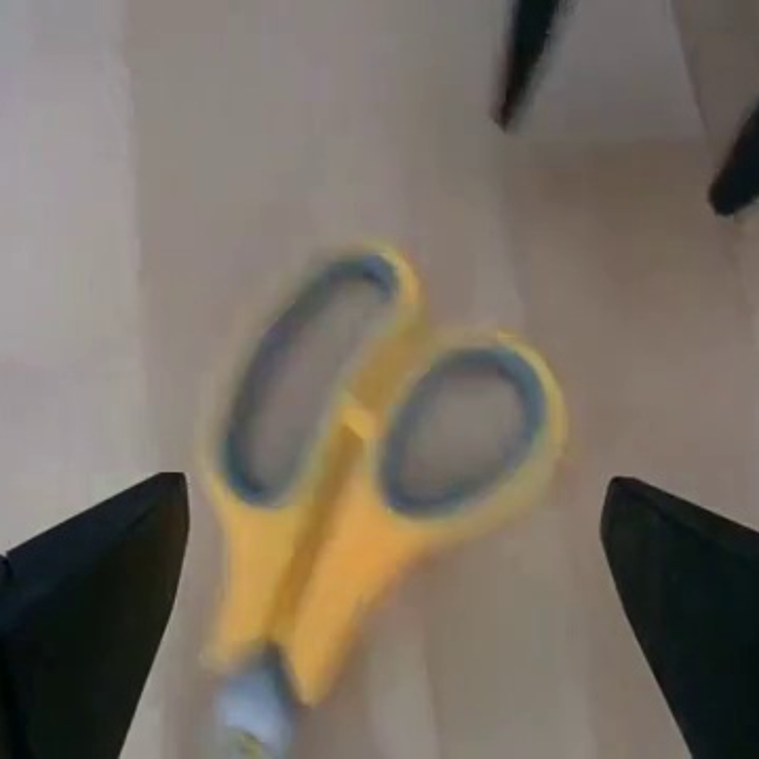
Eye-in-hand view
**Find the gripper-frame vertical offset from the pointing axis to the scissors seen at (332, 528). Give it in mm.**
23 down

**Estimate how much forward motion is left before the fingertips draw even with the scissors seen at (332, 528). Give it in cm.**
3.0

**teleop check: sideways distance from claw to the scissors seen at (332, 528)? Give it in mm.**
11 left

